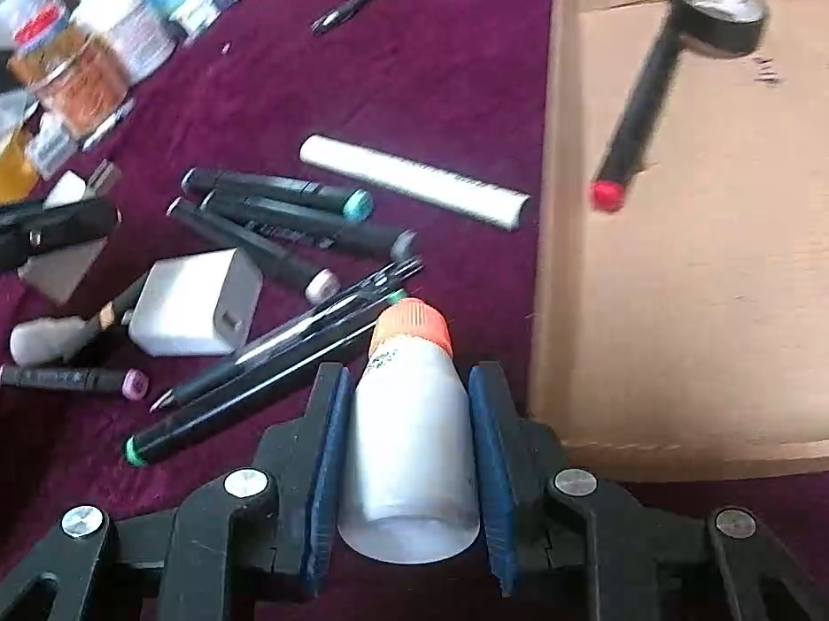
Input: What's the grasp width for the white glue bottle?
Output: 2.4 cm
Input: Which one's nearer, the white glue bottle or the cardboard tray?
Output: The white glue bottle
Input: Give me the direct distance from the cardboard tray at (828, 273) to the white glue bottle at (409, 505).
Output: 17.9 cm
